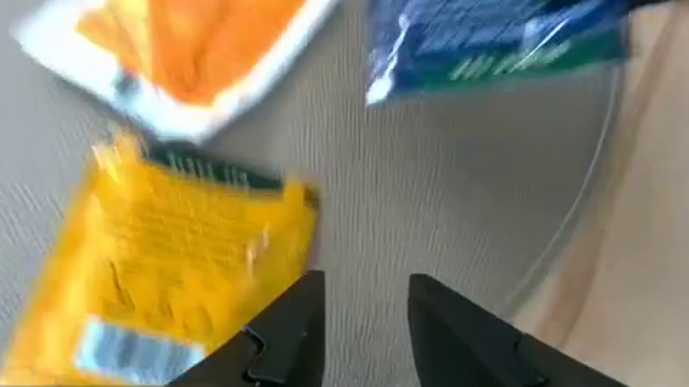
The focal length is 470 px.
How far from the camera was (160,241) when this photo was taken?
11.8 centimetres

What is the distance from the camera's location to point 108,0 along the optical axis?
15.4cm

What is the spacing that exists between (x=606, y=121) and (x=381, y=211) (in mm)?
102

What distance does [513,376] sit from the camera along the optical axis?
0.203ft

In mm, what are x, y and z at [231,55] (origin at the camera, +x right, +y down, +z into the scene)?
(-38, -46, 156)

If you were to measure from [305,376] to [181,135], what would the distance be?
100mm

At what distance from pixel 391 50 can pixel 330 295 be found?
0.073 m

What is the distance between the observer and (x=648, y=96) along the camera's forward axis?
194 mm

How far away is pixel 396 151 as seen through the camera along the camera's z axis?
0.163 meters

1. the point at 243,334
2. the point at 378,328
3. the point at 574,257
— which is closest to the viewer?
the point at 243,334

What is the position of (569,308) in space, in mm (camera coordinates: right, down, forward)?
(76, 39, 157)

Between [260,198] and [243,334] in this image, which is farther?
[260,198]

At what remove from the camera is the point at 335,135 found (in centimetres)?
16.1

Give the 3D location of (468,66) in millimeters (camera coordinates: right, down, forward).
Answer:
(30, -31, 115)

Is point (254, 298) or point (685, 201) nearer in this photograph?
point (254, 298)

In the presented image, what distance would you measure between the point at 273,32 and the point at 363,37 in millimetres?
34

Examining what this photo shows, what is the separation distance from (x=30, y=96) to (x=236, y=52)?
0.066m

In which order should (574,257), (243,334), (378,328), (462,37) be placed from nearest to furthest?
(243,334)
(462,37)
(378,328)
(574,257)

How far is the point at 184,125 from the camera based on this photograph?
0.146 m

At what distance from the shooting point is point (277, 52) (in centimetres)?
16.1

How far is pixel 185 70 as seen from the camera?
0.497ft

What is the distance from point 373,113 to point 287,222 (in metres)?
0.058

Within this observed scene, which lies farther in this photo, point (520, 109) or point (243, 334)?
point (520, 109)
